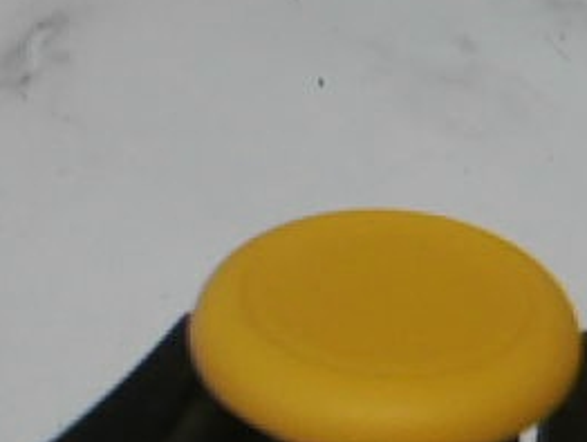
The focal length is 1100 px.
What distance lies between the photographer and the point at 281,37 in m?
0.34

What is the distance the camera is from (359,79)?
0.34m

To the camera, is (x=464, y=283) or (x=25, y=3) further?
(x=25, y=3)

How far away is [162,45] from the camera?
13.33 inches

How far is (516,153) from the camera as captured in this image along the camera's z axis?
1.076ft

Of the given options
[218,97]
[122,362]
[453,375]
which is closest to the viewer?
[453,375]

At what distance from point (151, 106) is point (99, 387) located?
84mm

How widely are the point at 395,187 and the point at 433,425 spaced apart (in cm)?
23.0

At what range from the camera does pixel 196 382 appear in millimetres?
105

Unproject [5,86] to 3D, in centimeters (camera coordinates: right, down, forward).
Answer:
(-8.3, -4.0, 33.1)

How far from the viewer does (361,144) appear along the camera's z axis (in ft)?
1.07

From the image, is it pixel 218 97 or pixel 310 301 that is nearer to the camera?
pixel 310 301

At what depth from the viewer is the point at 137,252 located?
313mm

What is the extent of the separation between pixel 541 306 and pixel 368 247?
0.064 ft

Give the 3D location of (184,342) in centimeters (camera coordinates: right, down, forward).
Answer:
(-1.1, 1.2, 11.4)

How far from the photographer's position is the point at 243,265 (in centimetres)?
11.4

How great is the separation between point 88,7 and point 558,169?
0.15m

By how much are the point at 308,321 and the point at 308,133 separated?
0.23 m

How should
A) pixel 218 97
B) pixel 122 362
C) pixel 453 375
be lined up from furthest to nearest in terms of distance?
pixel 218 97 > pixel 122 362 > pixel 453 375

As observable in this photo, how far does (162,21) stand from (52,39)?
0.107 feet

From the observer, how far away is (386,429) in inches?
3.75

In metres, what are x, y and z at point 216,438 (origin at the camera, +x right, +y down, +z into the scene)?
(-0.007, 0.020, 0.102)

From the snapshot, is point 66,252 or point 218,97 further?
point 218,97
